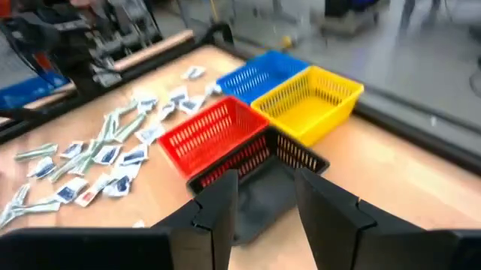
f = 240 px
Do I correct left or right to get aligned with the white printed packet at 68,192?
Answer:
left
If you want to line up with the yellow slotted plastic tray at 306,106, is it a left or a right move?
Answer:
right
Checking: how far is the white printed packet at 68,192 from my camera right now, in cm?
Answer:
41.7 cm
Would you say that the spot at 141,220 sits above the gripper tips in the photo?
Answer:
no
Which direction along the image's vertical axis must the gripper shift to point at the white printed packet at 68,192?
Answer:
down
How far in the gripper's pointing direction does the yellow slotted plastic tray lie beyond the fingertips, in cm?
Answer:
35.5 cm
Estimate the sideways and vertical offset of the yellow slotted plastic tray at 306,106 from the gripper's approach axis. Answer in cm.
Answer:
right 11.2 cm, down 5.3 cm
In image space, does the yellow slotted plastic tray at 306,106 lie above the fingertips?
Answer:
yes
